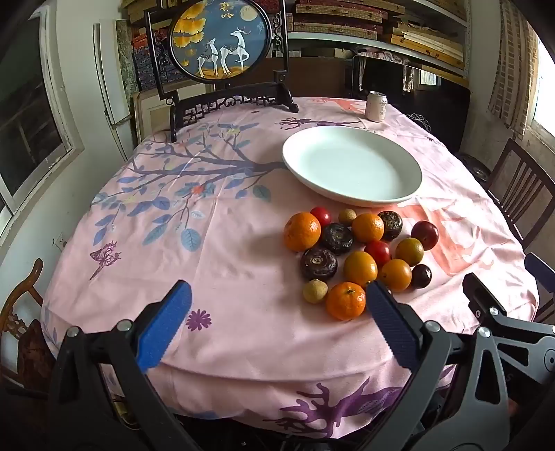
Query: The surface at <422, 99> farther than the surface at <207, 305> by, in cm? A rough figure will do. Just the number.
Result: 143
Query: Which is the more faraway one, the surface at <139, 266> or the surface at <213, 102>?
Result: surface at <213, 102>
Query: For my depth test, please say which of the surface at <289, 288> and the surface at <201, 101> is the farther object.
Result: surface at <201, 101>
